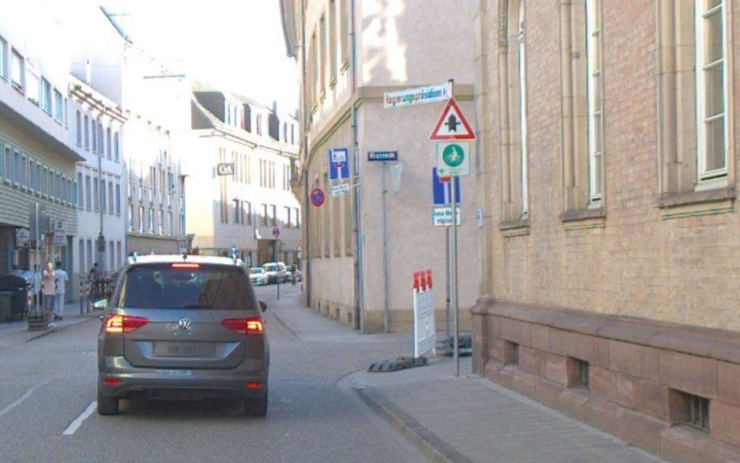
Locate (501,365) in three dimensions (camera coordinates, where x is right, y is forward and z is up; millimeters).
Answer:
(1543, 16718, -1514)

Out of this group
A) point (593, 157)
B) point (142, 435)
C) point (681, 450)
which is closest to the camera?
point (681, 450)

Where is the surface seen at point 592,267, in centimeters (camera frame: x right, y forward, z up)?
(198, 1275, -31)

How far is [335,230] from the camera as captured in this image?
36.8 metres

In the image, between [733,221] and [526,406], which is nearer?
[733,221]

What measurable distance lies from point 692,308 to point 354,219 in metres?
22.4

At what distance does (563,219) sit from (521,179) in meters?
2.82

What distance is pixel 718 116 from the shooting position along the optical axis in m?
10.4

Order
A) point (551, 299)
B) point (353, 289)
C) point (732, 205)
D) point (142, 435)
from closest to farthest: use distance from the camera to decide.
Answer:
point (732, 205), point (142, 435), point (551, 299), point (353, 289)

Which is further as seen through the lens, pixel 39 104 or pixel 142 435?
pixel 39 104

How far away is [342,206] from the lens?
3449cm

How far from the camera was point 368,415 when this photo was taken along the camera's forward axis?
14.8m

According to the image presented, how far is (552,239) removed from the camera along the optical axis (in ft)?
47.0

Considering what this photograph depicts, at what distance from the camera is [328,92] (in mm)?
38127

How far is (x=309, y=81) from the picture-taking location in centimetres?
4657

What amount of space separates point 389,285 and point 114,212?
4895 centimetres

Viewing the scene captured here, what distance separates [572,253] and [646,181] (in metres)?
2.52

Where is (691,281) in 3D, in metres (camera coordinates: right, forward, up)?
(2.25, 10.09, -0.34)

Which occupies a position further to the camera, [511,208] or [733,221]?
[511,208]

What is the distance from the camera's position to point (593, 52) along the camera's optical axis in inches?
532

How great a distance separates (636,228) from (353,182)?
18.4 metres

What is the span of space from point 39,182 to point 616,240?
42897mm

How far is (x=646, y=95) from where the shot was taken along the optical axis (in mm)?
11161
